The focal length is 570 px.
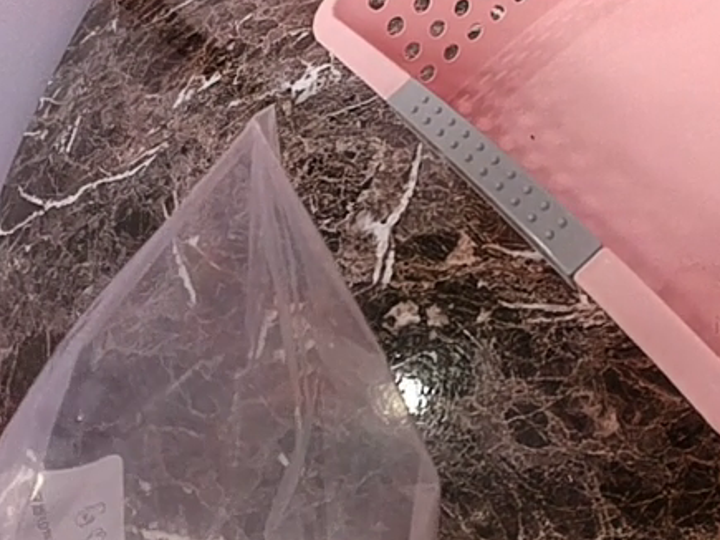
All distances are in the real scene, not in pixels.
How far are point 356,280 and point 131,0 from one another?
0.448 metres

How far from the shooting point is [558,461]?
0.600 feet

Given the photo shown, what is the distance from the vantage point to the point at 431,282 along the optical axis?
0.763 feet

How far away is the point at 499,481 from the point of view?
7.51 inches

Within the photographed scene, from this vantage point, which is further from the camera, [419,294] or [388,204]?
[388,204]

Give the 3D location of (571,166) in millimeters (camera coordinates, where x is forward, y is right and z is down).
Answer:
(216, 85, -43)

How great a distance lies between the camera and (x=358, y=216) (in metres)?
0.263

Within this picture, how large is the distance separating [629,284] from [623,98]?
0.445 feet

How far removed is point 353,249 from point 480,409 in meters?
0.095

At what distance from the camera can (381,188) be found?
262 mm

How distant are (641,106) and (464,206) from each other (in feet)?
0.287

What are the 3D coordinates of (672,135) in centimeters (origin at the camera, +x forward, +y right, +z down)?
(19.9, 12.3, -5.6)

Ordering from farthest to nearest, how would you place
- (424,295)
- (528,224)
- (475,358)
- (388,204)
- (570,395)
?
(388,204), (424,295), (475,358), (570,395), (528,224)

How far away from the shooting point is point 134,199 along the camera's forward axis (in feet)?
1.191

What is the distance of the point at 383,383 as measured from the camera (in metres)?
0.229

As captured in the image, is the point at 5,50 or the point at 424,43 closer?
the point at 424,43

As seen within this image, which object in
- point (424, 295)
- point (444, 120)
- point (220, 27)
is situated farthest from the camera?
point (220, 27)

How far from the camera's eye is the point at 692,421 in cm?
16.5

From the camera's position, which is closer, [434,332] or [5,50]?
[434,332]

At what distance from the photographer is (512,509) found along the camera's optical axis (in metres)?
0.184

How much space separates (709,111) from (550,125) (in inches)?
2.69

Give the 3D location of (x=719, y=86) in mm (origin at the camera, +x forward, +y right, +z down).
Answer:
(194, 146, -79)
